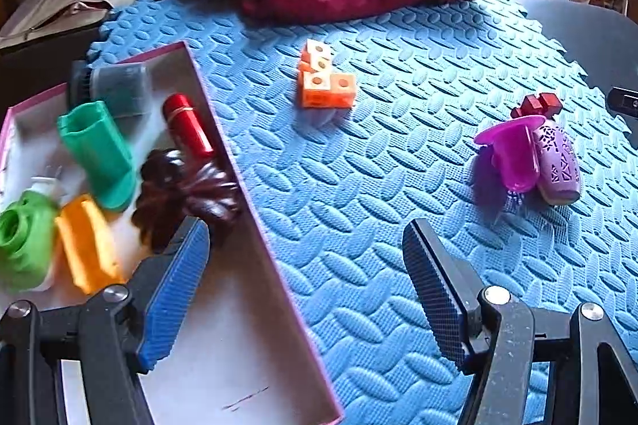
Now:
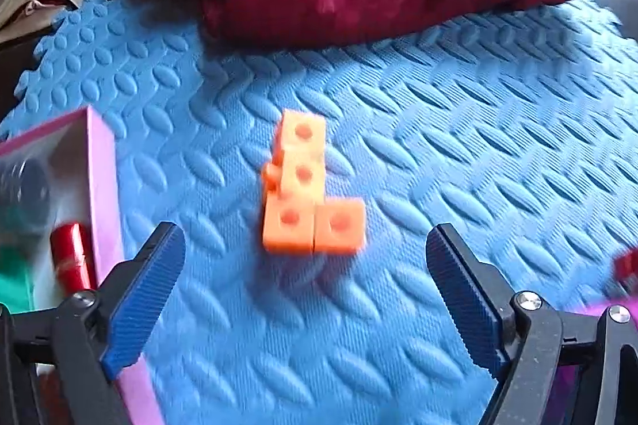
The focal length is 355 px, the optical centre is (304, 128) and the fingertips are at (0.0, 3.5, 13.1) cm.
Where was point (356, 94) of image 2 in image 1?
[342, 44]
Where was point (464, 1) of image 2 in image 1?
out of view
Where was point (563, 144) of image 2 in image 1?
[472, 68]
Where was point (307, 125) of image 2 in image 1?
[319, 46]
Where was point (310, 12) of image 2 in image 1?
[314, 1]
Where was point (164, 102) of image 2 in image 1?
[223, 50]
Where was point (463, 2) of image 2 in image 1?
out of view
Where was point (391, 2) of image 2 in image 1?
out of view
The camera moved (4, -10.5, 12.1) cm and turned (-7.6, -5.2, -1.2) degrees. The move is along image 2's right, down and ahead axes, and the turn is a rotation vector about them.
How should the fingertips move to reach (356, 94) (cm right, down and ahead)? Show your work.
Same point in image 1: (342, 44)
Lens distortion: small
Without the rotation = (342, 44) rotated by (7.6, 5.2, 1.2) degrees = (380, -8)
Shift in y = -8 - 94 = -102 px
Pixels from centre = -8 - 128 = -136 px
Depth = (focal length · move down - pixels from centre · move ahead) / shift = (355 · (-10.5) - (-136) · 12.1) / (-102) = (-3727.5 - (-1645.6)) / (-102) = -2081.9 / (-102) = 20.4 cm
Right of the camera = (x - centre x) · depth / focal length = (356 - 304) · 20.4 / 355 = 3.0 cm
Down from the camera = (y - centre y) · depth / focal length = (94 - 128) · 20.4 / 355 = -2.0 cm
Offset = (right, down, depth) - fingertips = (3.0, -2.0, 20.4) - (0.0, 3.5, 13.1) = (3.0, -5.5, 7.3) cm
If I closed now, would that point be between the fingertips? no
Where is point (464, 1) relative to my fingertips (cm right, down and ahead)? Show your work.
Same point in image 1: out of view, so can't triangulate
Depth by eye ≈ 21.5 cm
Right of the camera ≈ 11.0 cm
Down from the camera ≈ -8.8 cm
Offset = (right, down, depth) - fingertips = (11.0, -8.8, 21.5) - (0.0, 3.5, 13.1) = (11.0, -12.3, 8.4) cm
If I closed now, would that point be between the fingertips? no
